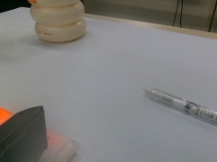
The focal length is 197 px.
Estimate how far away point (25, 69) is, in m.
0.296
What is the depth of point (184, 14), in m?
1.398
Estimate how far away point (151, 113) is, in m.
0.212
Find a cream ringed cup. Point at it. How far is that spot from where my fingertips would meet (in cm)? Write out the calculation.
Where the fingertips would meet: pixel (132, 111), depth ≈ 11.2 cm
Cream ringed cup: pixel (57, 16), depth ≈ 34.4 cm
Ahead = object depth − fingertip depth = 34.4 − 11.2 = 23.2 cm
Right of the fingertips ≈ -11.2 cm
Down from the fingertips ≈ -15.4 cm
Total distance = √(ahead² + right² + down²) = √(23.2² + (-11.2)² + (-15.4)²) = 30.0 cm
